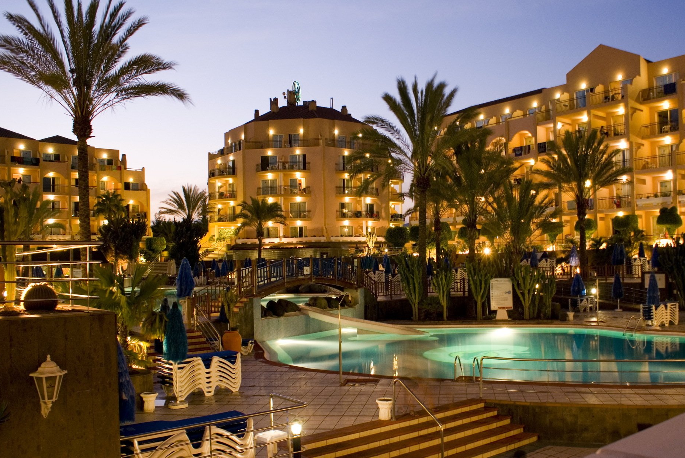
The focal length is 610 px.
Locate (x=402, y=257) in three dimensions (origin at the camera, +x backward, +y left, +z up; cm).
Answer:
(-2429, -239, -113)

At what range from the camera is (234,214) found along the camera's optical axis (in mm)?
59376

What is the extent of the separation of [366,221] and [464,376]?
46671 millimetres

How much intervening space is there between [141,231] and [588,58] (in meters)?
36.0

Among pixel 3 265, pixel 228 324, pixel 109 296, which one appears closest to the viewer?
pixel 3 265

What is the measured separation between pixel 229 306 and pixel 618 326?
42.4 feet

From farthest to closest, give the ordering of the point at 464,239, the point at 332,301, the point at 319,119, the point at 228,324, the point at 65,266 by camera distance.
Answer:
1. the point at 319,119
2. the point at 464,239
3. the point at 65,266
4. the point at 332,301
5. the point at 228,324

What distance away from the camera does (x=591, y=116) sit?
46.2 m

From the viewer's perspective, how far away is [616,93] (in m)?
45.1

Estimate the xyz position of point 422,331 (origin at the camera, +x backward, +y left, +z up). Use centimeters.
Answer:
(-2169, -283, -363)

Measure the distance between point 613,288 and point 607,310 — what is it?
2426 mm

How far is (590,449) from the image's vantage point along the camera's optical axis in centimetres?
989

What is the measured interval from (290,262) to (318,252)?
32.5 m

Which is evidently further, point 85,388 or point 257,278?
point 257,278

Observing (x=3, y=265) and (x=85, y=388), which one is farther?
(x=3, y=265)

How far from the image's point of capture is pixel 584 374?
1413cm

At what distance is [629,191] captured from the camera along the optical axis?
142ft

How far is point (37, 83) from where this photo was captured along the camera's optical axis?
59.7ft

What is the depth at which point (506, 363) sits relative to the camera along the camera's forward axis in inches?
626

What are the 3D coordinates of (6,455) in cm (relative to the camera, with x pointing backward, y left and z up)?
(-557, 305, -206)

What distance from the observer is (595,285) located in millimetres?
25658

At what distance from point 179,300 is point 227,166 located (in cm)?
4551

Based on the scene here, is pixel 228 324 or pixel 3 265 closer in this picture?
pixel 3 265
